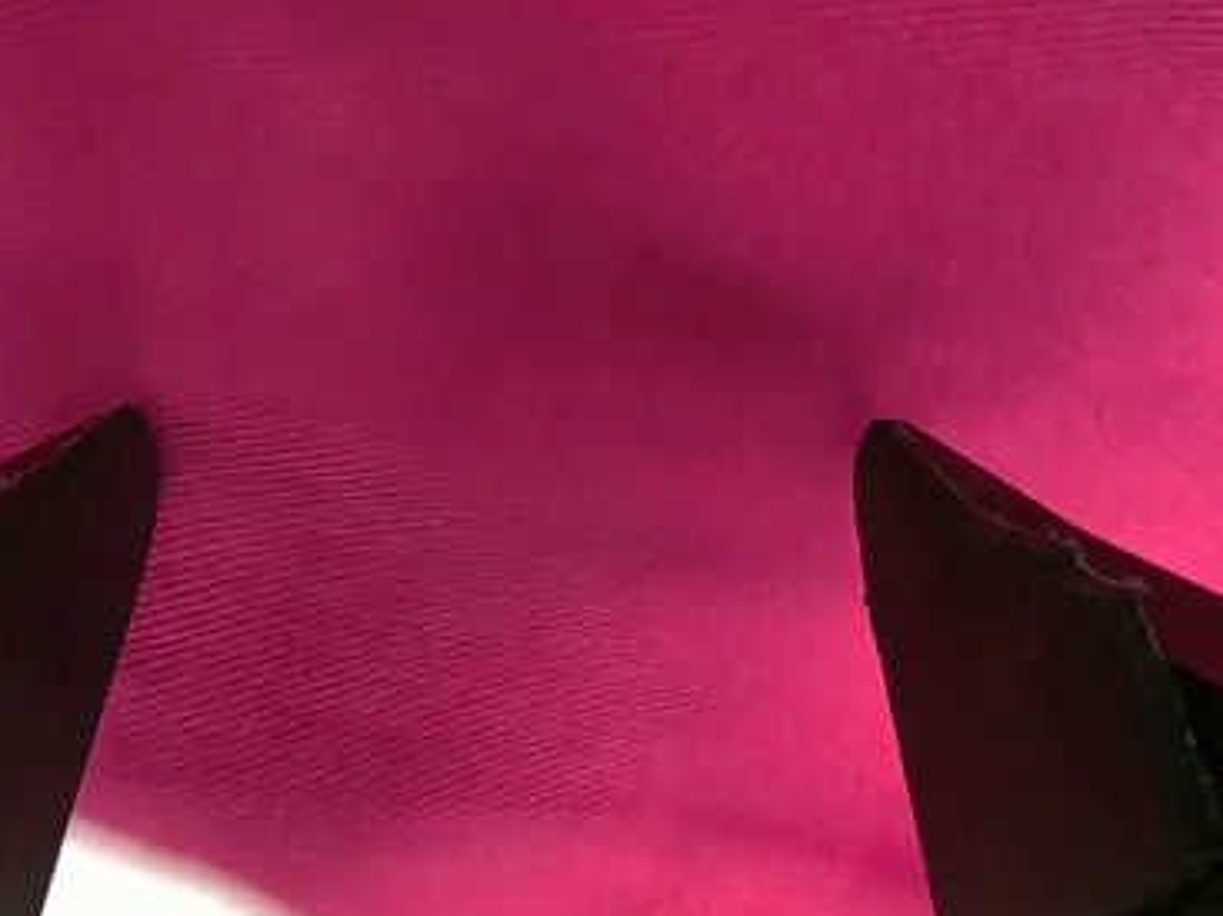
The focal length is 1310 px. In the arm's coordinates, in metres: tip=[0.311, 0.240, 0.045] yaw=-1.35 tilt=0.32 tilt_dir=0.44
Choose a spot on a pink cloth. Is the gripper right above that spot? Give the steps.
Pink cloth: pixel (538, 4)
Spot straight below the gripper: (502, 448)
Offset right in the picture ≈ 0.004 m
Offset up in the picture ≈ 0.052 m
Picture right, in the arm's axes = (cos(yaw), sin(yaw)) = (cos(-1.35), sin(-1.35)) = (0.219, -0.976)
Picture up, in the arm's axes = (-sin(yaw), cos(yaw)) = (0.976, 0.219)
Move = offset right × picture right + offset up × picture up = 0.004 × (0.219, -0.976) + 0.052 × (0.976, 0.219) = (0.052, 0.007) m
New position = tip + move = (0.311, 0.240) + (0.052, 0.007) = (0.363, 0.247) m
Length of the move = √(0.052² + 0.007²) = 0.052 m
Lined up (within 0.02 m)? 0.052 ≥ 0.02, so no
